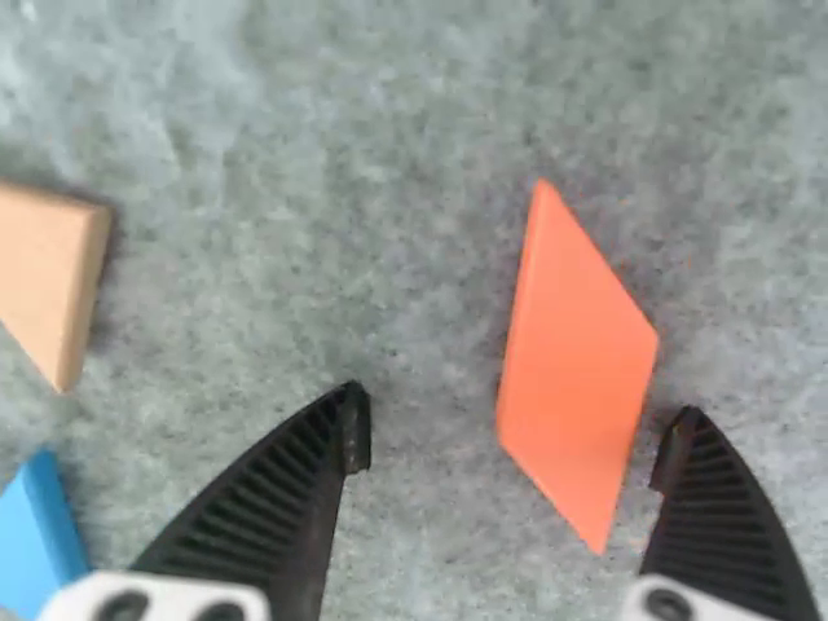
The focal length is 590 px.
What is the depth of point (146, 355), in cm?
12.0
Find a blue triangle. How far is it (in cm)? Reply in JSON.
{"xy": [26, 531], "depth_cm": 12.5}
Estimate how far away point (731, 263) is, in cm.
10.7
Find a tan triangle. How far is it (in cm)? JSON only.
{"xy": [52, 277], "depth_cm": 10.8}
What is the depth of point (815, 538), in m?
0.129
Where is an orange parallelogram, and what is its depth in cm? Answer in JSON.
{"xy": [576, 364], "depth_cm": 11.3}
